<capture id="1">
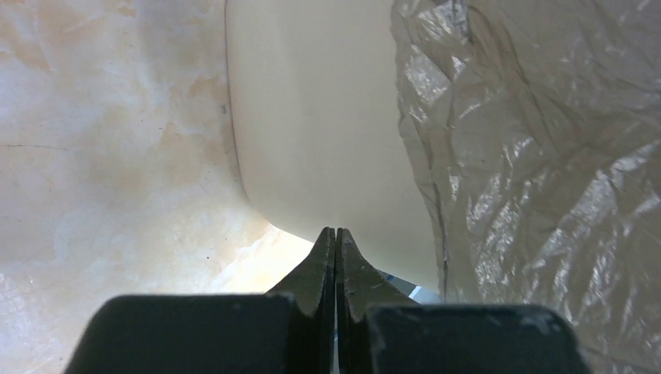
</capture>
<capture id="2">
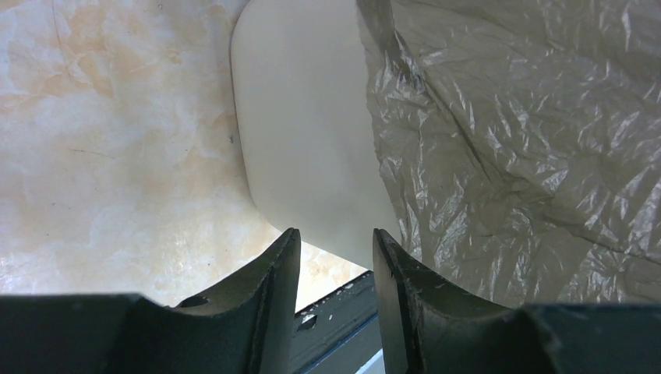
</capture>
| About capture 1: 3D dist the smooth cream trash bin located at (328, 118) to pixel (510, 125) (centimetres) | 7.5 |
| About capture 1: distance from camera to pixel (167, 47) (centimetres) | 17.0 |
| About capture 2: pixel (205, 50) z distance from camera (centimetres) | 21.6 |
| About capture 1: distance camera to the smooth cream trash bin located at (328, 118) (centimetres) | 14.7 |
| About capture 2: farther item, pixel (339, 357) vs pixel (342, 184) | pixel (339, 357) |
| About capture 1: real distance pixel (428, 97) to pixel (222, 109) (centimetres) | 13.7 |
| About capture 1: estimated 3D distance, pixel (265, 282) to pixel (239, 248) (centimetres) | 4.0 |
